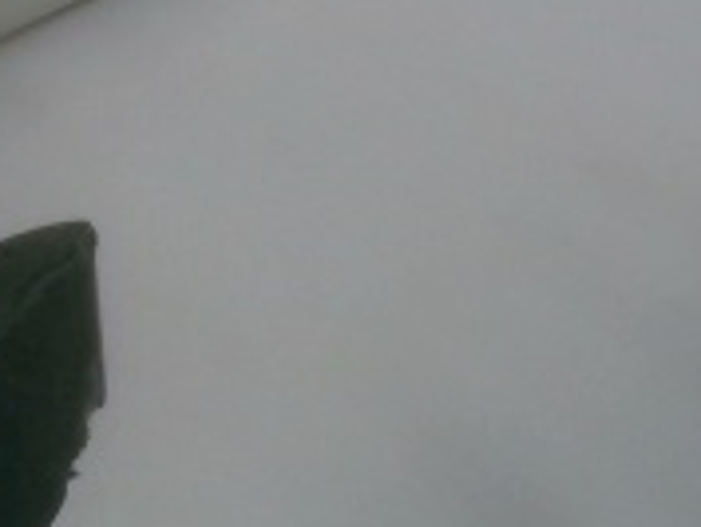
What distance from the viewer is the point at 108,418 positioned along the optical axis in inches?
9.47

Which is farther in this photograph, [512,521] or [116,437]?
[116,437]

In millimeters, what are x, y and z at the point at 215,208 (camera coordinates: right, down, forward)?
(-46, -19, 291)

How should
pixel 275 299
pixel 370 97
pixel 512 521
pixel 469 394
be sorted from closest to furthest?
pixel 512 521 → pixel 469 394 → pixel 275 299 → pixel 370 97

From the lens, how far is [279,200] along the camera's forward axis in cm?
29.0

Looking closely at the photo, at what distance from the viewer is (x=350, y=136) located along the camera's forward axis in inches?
12.07

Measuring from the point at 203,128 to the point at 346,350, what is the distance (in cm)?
12.0

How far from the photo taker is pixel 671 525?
20.1 centimetres

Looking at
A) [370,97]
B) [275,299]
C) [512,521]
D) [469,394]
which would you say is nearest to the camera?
[512,521]

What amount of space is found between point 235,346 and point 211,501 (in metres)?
0.048

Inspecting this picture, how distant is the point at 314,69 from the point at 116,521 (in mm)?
189

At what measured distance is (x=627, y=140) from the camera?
288mm

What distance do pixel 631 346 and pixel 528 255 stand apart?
1.67 inches

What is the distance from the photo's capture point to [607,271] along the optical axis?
0.251 m

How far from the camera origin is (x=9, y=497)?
0.248 feet

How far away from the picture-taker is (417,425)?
8.90 inches

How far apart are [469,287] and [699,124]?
4.08 inches

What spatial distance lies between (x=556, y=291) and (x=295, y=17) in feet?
0.597

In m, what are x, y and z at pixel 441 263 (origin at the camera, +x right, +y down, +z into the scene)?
(0.027, 0.000, 0.262)

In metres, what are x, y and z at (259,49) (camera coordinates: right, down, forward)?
(-0.038, -0.089, 0.351)

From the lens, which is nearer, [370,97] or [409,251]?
[409,251]

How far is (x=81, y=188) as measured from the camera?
1.007 feet
